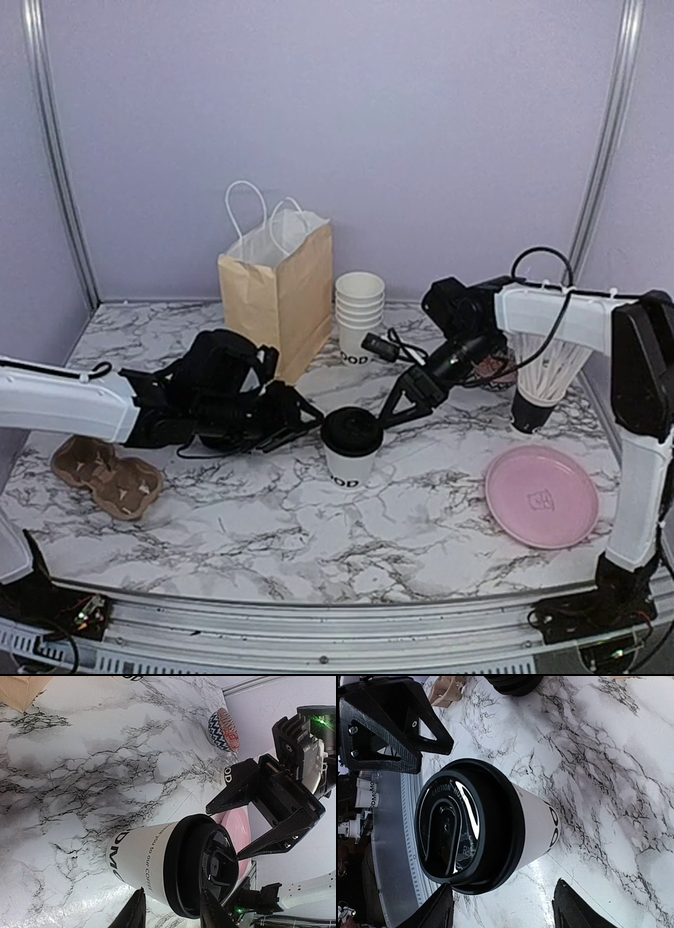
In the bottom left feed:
what's the forward distance to the cup at pixel (150, 860) from the fingertips along the approach axis
[centimetres]
approx. 3.5 centimeters
Is the cup at pixel (150, 860) found on the right side of the jaws from the camera's view?
no
